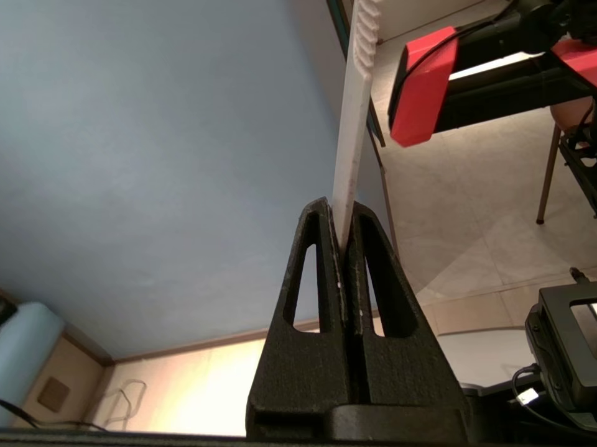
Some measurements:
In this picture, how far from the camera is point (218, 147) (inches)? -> Somewhere near 35.3 in.
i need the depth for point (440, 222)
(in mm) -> 1652 mm or so.
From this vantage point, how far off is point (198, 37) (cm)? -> I'd estimate 73.5 cm.
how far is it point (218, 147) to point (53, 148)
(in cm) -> My estimate is 39.3 cm.
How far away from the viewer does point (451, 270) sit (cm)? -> Roughly 145.2 cm from the viewpoint.
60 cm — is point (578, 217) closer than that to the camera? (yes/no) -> no
